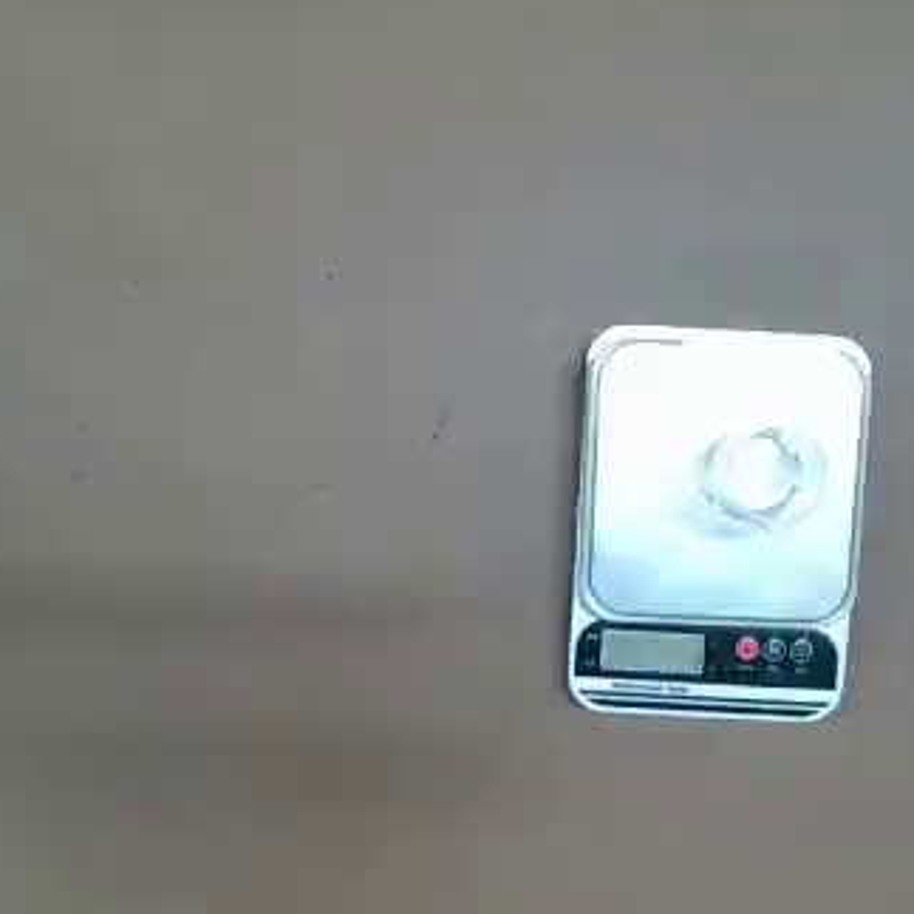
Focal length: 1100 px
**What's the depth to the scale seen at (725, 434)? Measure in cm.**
about 55.9 cm

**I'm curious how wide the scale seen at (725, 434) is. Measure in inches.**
about 5.7 in

